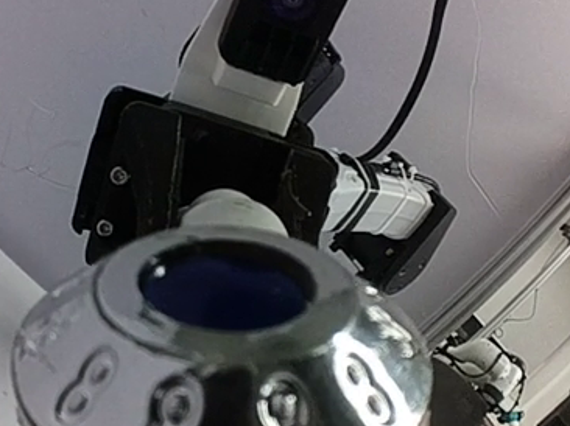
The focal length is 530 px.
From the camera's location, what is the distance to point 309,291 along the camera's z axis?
6.2 cm

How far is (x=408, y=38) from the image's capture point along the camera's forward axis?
26.93 inches

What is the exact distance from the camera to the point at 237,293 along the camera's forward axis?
0.061 metres

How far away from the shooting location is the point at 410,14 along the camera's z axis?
676mm

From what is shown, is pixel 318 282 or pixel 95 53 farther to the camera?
pixel 95 53

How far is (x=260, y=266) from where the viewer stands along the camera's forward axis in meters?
0.064

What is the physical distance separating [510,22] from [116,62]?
559 millimetres

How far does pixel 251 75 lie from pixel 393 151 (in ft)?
1.837

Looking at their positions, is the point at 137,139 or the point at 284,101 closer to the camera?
the point at 137,139

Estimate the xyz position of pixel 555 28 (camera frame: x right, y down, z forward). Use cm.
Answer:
(41.2, -27.0, 69.7)

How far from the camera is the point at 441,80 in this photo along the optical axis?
705 mm

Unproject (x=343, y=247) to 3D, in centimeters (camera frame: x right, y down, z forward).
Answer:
(6.1, 3.6, 55.0)

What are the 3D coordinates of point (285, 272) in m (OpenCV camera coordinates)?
(0.000, 0.007, 0.064)

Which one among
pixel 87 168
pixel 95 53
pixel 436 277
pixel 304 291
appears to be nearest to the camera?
pixel 304 291

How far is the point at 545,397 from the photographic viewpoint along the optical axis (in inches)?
204.25

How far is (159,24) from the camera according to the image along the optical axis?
654mm

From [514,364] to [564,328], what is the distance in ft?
12.136

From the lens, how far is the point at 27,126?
669 millimetres

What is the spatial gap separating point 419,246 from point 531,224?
368mm

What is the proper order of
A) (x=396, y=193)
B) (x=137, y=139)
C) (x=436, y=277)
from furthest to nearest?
(x=436, y=277) > (x=396, y=193) > (x=137, y=139)

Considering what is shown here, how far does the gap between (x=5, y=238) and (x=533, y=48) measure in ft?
2.690

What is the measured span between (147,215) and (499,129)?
692mm

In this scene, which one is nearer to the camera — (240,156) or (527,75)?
(240,156)
